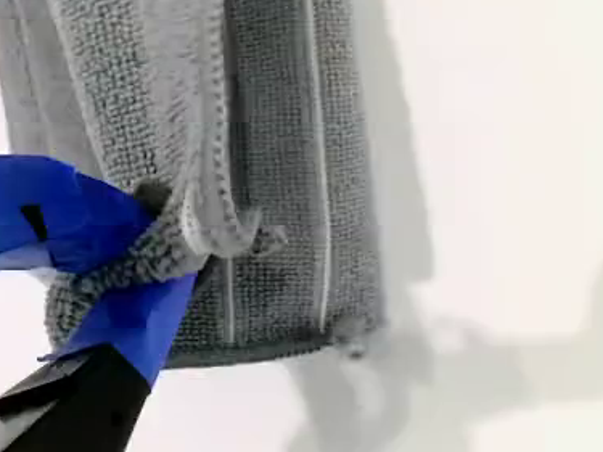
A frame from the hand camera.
At what distance from the camera does pixel (565, 345) appear? (in cm)
=> 19.7
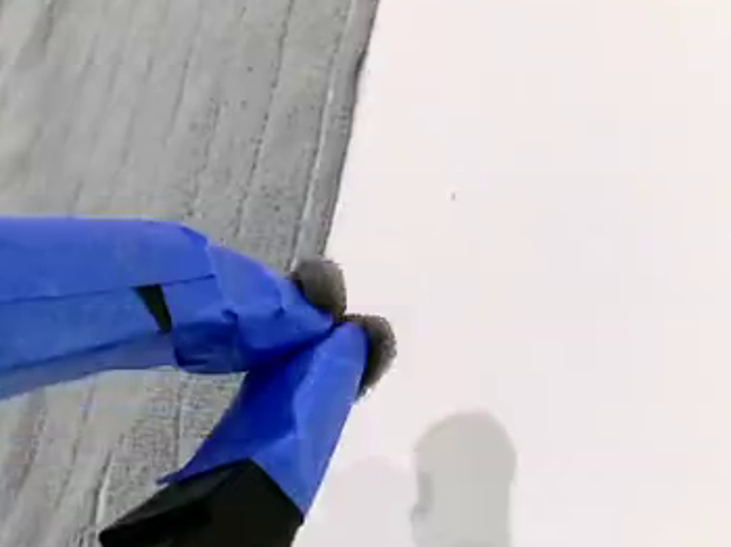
At what distance from the camera does the towel seen at (186, 51) appear? (in cm)
=> 28.4
